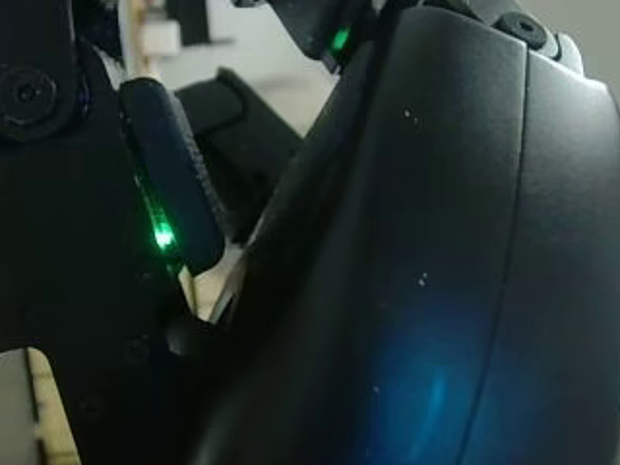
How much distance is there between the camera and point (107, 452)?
0.070 metres

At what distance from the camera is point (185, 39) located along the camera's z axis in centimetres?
323.7

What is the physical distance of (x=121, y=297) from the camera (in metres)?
0.070

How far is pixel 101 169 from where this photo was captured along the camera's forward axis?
70 millimetres

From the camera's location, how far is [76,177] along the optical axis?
0.069 m

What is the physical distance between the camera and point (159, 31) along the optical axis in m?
3.148

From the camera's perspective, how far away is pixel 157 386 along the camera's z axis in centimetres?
7.1
